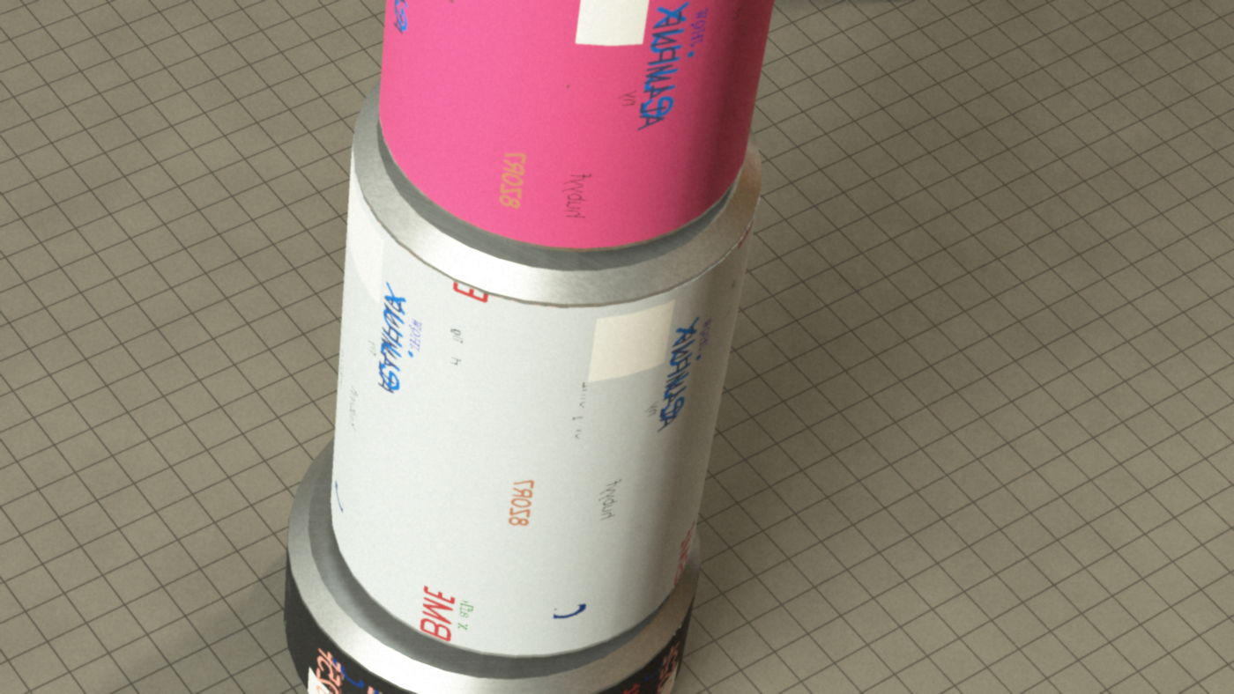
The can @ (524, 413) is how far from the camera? 22.3 inches
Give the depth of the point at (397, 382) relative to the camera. 22.7 inches
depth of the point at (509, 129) 20.7 inches
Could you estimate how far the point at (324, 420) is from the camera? 27.9 inches
